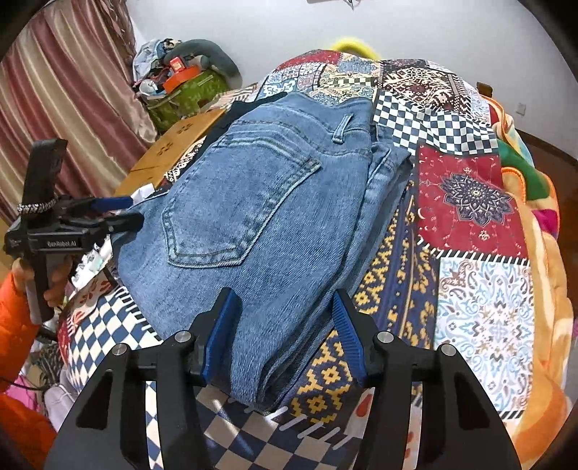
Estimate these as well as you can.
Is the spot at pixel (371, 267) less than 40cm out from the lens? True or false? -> true
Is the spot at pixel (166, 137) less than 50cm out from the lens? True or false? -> false
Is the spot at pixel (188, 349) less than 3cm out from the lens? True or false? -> false
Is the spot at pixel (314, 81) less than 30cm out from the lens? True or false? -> false
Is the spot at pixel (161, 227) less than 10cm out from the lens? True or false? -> false
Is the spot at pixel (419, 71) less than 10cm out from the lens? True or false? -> false
